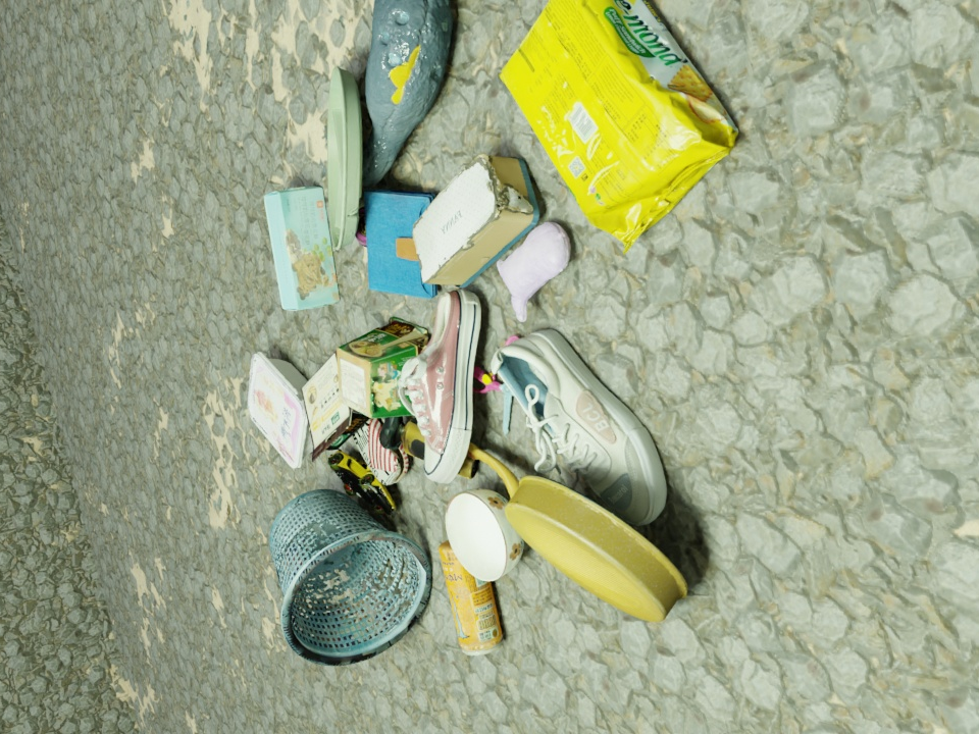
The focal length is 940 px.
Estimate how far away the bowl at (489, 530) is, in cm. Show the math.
Edge pixels: (462, 492), (497, 580)
Real size parallel to the image plane: about 11.6 cm
Size in pixels = sqrt((497 - 462)^2 + (580 - 492)^2) = 95 px
Distance from the camera = focal length * real size / size in pixels = 940 * 11.6 / 95 = 114.8 cm
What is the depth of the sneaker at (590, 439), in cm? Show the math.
Edge pixels: (499, 348), (655, 519)
Real size parallel to the image plane: about 24.3 cm
Size in pixels = sqrt((655 - 499)^2 + (519 - 348)^2) = 231 px
Distance from the camera = focal length * real size / size in pixels = 940 * 24.3 / 231 = 98.9 cm
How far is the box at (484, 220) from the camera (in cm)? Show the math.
Edge pixels: (420, 270), (528, 172)
Real size parallel to the image plane: about 16.5 cm
Size in pixels = sqrt((528 - 420)^2 + (270 - 172)^2) = 146 px
Distance from the camera = focal length * real size / size in pixels = 940 * 16.5 / 146 = 106.2 cm
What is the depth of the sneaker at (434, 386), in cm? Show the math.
Edge pixels: (453, 289), (437, 483)
Real size parallel to the image plane: about 23.6 cm
Size in pixels = sqrt((453 - 437)^2 + (483 - 289)^2) = 195 px
Distance from the camera = focal length * real size / size in pixels = 940 * 23.6 / 195 = 113.8 cm
